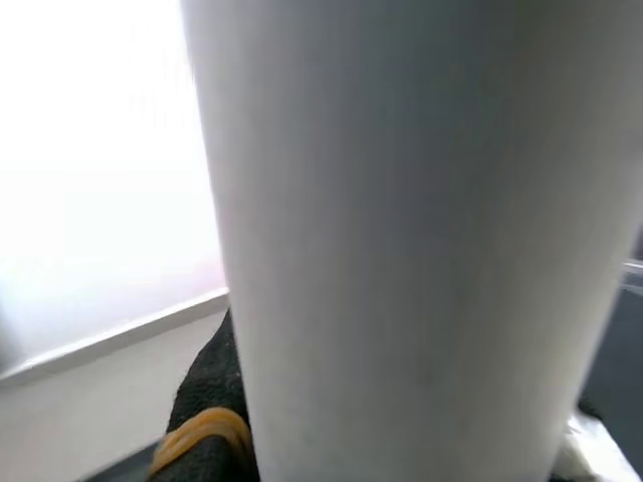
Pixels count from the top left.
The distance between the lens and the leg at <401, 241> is 4.4 cm.
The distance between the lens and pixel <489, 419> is 5.3 cm.
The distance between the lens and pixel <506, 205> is 4.2 cm.
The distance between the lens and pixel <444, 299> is 4.6 cm.
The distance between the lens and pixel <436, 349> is 4.8 cm.
